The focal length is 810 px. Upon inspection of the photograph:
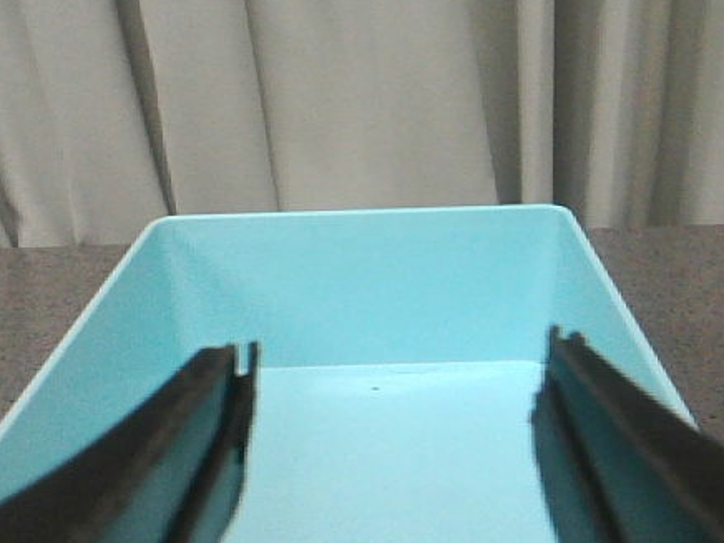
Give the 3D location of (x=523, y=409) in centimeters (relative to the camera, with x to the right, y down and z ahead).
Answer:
(9.0, 7.6, 45.6)

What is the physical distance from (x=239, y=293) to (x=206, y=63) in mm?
222

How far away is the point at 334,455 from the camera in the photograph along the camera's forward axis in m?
0.43

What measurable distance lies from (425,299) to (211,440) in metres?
0.38

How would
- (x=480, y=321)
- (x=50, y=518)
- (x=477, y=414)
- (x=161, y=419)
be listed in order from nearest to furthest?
(x=50, y=518) → (x=161, y=419) → (x=477, y=414) → (x=480, y=321)

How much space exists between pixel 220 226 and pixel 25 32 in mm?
291

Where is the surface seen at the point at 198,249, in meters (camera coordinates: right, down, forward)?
(-0.094, -0.013, 0.474)

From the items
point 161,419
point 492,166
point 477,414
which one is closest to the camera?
point 161,419

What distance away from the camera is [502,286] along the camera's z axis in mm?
478

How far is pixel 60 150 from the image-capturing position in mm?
670

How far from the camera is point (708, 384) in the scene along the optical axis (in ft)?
1.55

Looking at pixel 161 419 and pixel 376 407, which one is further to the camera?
pixel 376 407

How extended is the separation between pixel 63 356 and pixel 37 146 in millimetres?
385

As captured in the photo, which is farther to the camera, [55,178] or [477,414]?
[55,178]

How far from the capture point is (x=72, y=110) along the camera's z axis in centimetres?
63.9

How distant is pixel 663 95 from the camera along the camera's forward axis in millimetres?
682

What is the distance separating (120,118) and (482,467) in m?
0.40

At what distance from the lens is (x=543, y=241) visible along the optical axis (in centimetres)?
46.5

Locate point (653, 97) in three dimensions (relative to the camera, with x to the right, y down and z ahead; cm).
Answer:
(24.8, -14.8, 67.9)

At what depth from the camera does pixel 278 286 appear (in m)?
0.48

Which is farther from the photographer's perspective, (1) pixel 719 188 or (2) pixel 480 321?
(1) pixel 719 188

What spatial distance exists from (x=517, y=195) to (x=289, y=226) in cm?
29.1

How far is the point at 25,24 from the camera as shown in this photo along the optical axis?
625 millimetres
